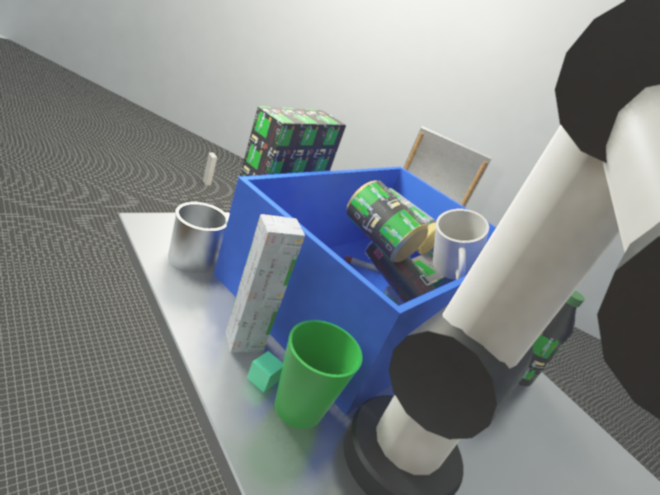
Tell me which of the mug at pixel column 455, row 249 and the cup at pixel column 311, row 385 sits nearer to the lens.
The cup.
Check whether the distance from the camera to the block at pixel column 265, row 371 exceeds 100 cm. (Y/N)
N.
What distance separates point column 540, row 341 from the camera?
70.8 cm.
